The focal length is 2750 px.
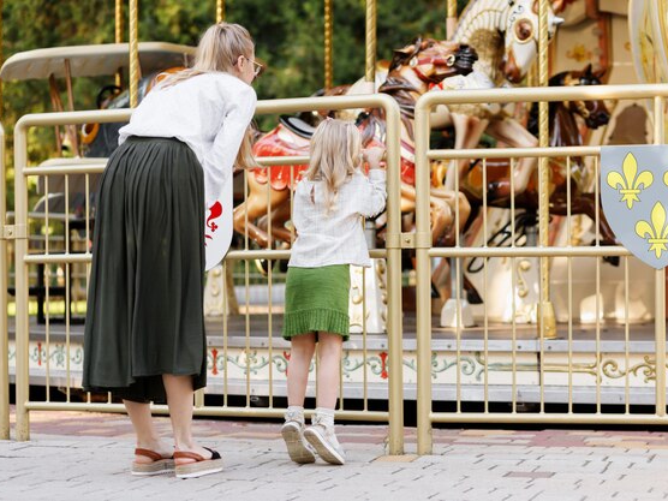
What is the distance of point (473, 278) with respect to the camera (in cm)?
2276

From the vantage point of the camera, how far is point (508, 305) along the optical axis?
21729mm

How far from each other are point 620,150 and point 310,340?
1.57 metres

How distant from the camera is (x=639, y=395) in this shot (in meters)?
14.9

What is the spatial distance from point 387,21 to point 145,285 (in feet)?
126

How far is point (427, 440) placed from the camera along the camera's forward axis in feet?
39.4

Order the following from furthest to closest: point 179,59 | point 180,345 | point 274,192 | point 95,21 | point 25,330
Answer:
1. point 95,21
2. point 179,59
3. point 274,192
4. point 25,330
5. point 180,345

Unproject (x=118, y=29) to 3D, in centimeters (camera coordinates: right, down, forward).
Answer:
(-209, -214, 2668)

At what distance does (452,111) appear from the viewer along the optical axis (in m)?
20.8

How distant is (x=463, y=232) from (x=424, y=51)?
2.87 metres

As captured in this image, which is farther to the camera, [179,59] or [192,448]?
[179,59]

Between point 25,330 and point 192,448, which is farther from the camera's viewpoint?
point 25,330

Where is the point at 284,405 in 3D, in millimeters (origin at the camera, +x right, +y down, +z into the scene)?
(-323, 1005, 17845)

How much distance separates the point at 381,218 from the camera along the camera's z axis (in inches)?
786

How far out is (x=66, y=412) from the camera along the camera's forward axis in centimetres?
1730

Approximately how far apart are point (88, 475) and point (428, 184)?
2203mm

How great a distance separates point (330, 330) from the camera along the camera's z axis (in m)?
11.4

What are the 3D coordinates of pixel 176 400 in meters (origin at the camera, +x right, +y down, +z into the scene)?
(-0.61, 0.58, 10.64)

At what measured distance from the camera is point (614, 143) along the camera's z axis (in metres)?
22.3

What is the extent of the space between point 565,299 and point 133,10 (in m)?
4.29

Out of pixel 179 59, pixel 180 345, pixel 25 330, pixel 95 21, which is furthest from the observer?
pixel 95 21

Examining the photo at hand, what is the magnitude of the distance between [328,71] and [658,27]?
9.33m
